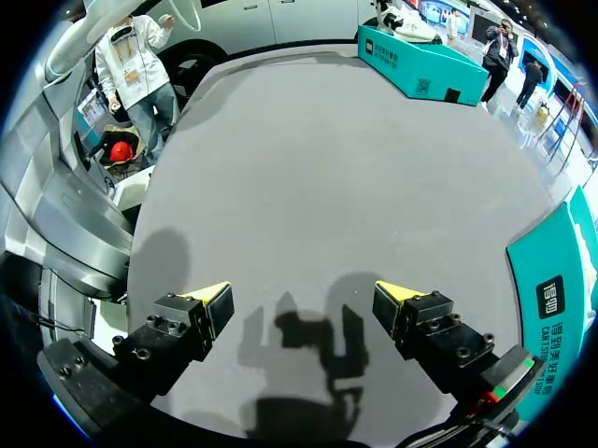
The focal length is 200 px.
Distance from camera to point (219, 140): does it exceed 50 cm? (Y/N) N
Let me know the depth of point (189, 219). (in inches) 10.6
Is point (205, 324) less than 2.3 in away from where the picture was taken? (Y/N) N
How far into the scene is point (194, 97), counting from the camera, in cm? 51.1
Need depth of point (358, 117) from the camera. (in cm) 34.0
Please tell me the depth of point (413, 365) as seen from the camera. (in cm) 14.4
